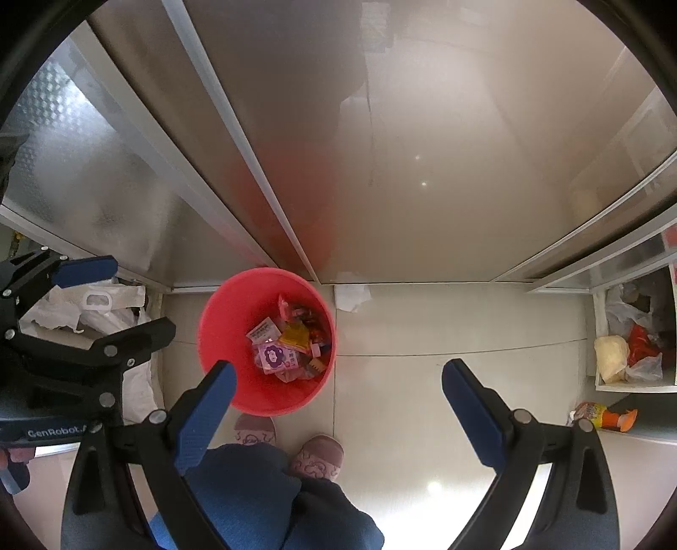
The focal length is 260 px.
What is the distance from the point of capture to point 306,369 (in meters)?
0.452

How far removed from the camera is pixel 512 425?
0.195 ft

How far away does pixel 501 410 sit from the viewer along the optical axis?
0.068 m

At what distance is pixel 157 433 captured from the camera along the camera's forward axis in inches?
2.10

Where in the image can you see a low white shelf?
(635,385)

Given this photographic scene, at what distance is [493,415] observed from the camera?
0.218 feet

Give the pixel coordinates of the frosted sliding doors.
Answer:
(423, 148)

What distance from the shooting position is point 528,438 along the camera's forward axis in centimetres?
5.2

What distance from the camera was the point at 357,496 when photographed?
46.8 centimetres
